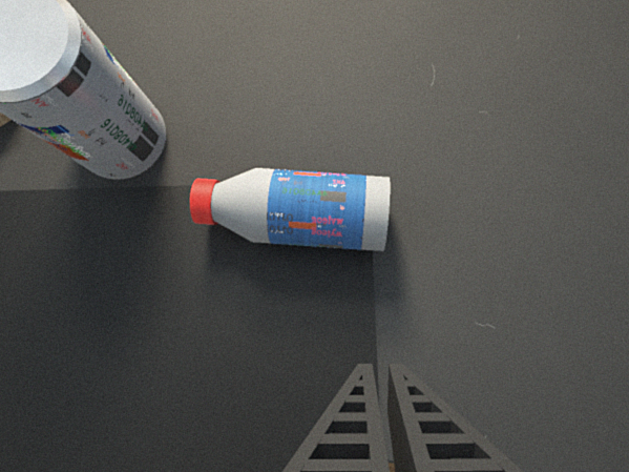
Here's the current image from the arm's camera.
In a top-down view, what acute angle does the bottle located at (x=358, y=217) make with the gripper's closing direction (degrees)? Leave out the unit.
4
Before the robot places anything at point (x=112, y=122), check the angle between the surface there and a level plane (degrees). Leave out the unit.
90
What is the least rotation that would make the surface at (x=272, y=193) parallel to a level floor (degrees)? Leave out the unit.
4
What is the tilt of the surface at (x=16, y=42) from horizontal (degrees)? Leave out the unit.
0
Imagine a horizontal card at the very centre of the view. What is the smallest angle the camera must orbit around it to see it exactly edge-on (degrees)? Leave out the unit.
77
